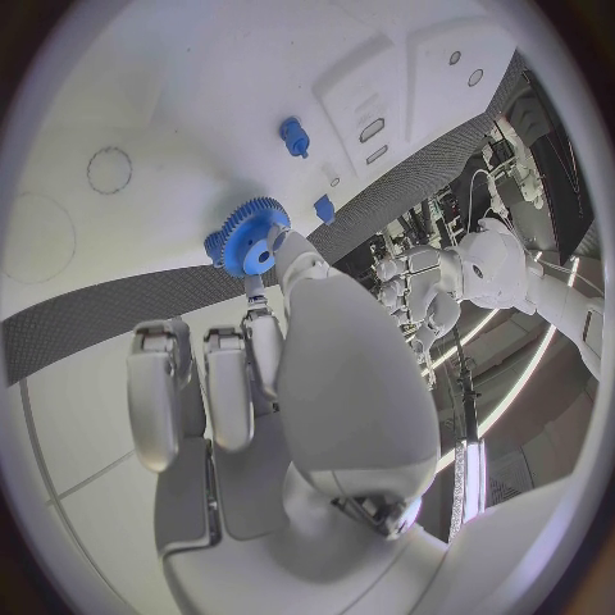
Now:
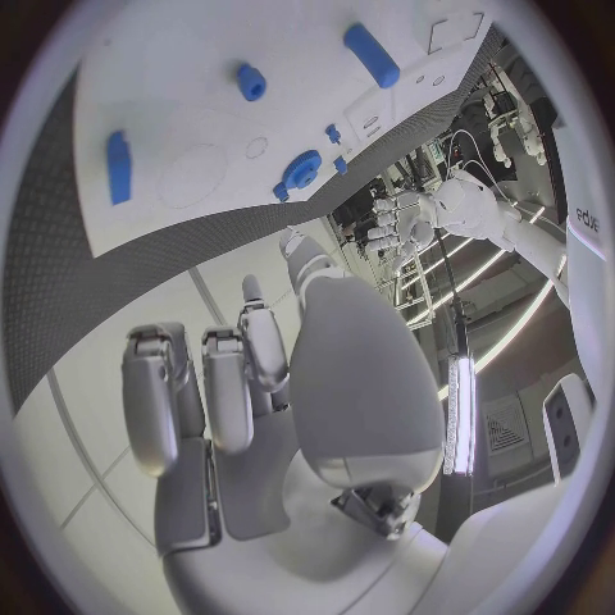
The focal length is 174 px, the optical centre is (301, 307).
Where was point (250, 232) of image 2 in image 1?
[206, 295]
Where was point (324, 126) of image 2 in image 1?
[276, 120]
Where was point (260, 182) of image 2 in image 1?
[173, 234]
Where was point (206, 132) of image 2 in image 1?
out of view
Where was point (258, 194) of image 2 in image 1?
[181, 251]
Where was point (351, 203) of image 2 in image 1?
[350, 259]
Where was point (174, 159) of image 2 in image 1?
out of view
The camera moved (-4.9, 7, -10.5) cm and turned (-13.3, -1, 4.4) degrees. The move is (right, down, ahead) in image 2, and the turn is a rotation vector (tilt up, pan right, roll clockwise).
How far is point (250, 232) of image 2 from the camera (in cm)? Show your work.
Match in image 1: (206, 295)
Lens distortion: too large to triangulate
Depth by eye ≈ 37.7 cm
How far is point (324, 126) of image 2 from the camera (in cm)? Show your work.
Match in image 1: (276, 120)
Lens distortion: too large to triangulate
Depth by eye ≈ 16.0 cm
